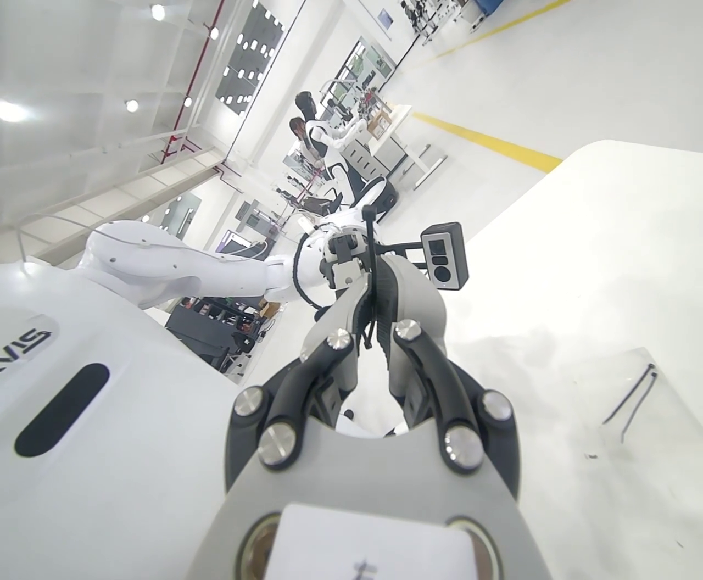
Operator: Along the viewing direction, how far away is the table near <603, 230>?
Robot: ~420mm.
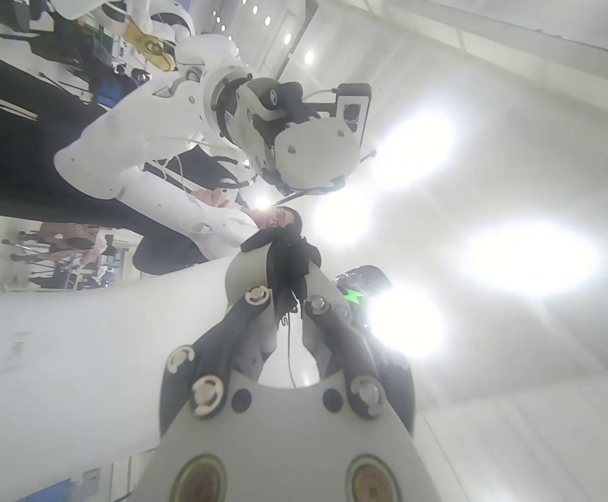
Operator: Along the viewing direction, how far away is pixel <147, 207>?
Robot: ~430mm.
